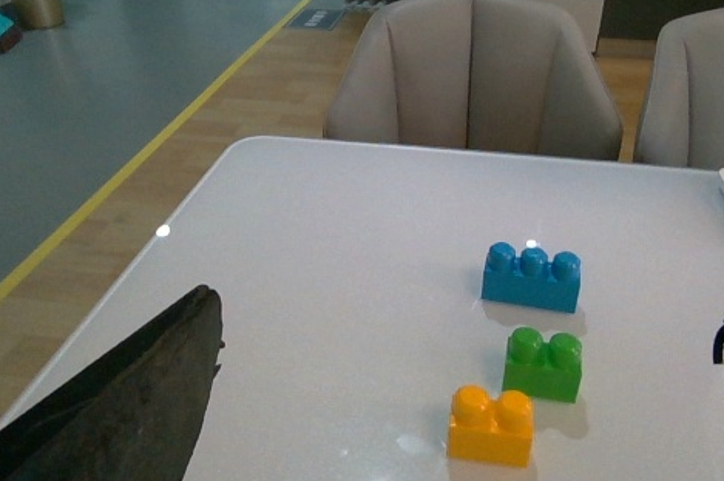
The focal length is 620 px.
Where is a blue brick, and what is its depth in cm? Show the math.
Location: (530, 281)
Opposite edges: (485, 269), (580, 284)
Size in the image = sqrt((580 - 485)**2 + (284 - 269)**2) = 96 px
Physical size ~ 9.2 cm
Distance from the camera = focal length * physical size / size in the image = 620 * 9.2 / 96 = 59.4 cm
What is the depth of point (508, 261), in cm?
60.4
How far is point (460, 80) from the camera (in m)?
1.026
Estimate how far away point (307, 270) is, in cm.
68.1
